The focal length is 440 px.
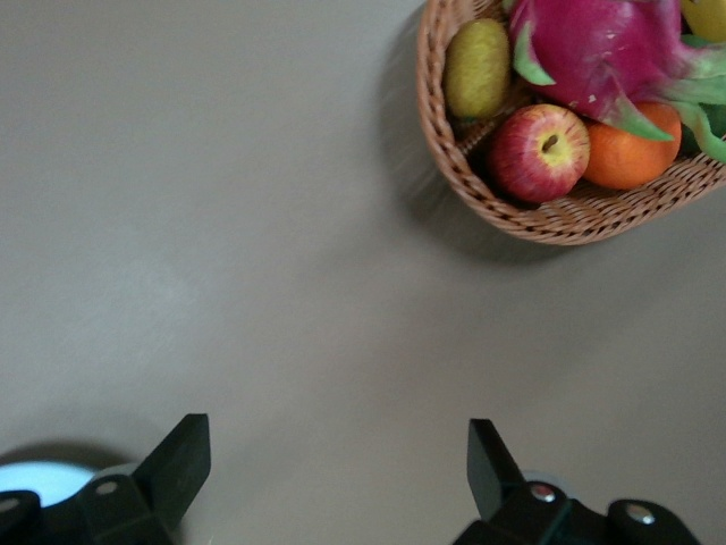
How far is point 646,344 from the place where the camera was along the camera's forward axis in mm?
430

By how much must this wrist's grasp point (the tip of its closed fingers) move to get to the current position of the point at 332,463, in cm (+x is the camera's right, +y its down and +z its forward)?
(-2.1, 11.1, 24.3)

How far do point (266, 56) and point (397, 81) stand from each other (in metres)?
0.11

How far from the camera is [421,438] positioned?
0.41m

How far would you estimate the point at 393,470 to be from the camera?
1.367 ft

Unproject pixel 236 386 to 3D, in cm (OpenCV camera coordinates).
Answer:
(-11.4, 9.6, 38.4)

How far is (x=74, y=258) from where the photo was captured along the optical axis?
350 millimetres

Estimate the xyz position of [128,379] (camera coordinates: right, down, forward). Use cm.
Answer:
(-20.2, 8.7, 37.1)

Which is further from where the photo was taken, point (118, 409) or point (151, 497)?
point (118, 409)

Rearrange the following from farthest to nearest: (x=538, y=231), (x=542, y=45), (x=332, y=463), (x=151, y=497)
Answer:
(x=332, y=463) > (x=538, y=231) > (x=542, y=45) > (x=151, y=497)

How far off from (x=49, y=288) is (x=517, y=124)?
15.14 inches

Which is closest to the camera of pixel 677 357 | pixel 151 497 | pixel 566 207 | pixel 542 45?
pixel 151 497

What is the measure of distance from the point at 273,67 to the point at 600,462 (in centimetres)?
48.4

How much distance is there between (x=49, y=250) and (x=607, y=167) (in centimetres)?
43.9

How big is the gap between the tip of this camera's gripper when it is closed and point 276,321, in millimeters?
227

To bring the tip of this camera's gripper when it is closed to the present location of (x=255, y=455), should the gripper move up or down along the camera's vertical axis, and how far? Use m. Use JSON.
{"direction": "down", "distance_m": 0.099}

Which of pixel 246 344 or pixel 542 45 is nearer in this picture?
pixel 542 45

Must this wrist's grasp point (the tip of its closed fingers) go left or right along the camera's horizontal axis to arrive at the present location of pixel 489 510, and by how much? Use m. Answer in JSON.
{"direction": "right", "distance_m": 0.045}

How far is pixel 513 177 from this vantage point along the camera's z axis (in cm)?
32.0

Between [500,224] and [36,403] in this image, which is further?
[36,403]

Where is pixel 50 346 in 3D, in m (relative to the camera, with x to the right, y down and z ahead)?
(-0.260, 0.057, 0.358)

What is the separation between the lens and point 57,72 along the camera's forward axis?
328mm

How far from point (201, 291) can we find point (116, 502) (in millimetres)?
284

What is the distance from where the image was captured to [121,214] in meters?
0.35

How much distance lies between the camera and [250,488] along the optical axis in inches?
15.79

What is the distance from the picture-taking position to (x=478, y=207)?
32.1 cm

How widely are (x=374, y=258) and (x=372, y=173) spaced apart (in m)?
0.07
